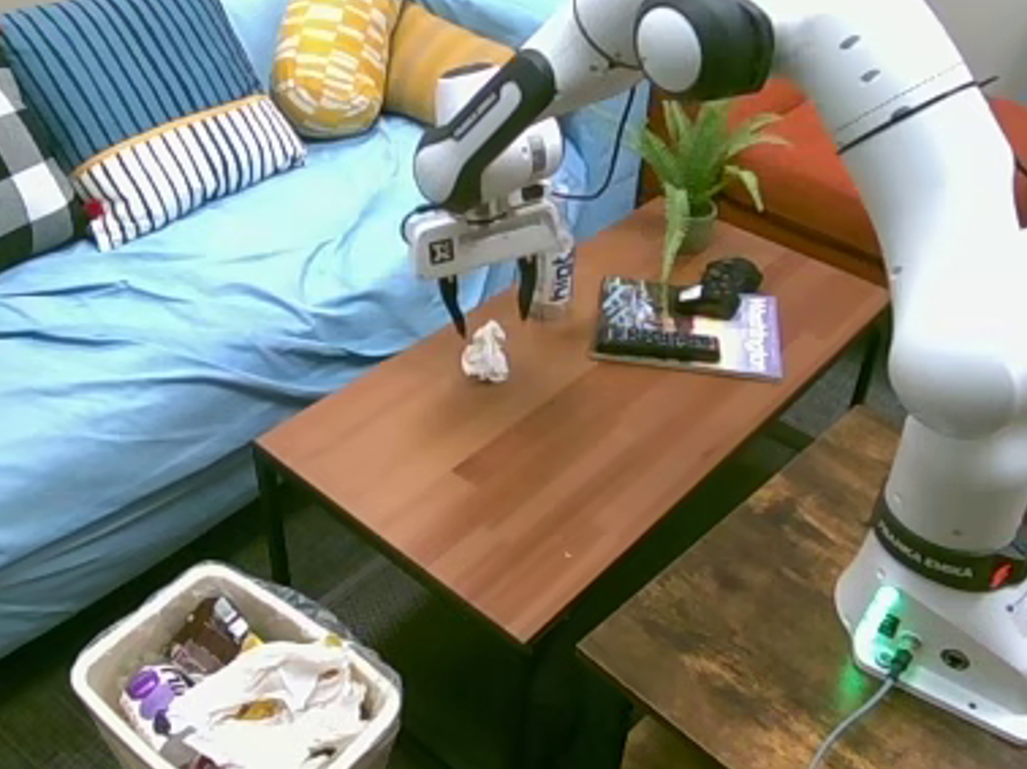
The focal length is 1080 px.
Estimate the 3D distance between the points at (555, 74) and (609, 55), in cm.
5.8
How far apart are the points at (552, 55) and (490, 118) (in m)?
0.097
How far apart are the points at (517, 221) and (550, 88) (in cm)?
34.8
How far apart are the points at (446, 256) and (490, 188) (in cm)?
18.9
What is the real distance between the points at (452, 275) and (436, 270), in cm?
2.8
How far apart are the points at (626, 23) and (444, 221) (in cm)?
43.5
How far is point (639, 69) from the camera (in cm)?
101.4
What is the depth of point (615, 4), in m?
0.961
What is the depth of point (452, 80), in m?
1.251
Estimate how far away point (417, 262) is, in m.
1.345
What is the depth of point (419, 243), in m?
1.334
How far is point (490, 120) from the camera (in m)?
1.092
